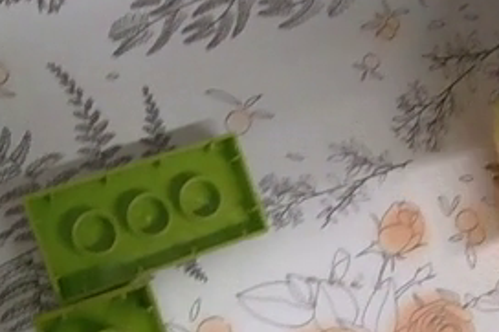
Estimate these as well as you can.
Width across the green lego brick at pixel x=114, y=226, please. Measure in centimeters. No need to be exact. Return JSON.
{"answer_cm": 3}
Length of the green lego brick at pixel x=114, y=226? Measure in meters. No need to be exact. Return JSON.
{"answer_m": 0.06}
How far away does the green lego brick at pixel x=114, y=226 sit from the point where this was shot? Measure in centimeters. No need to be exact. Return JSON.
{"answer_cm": 20}
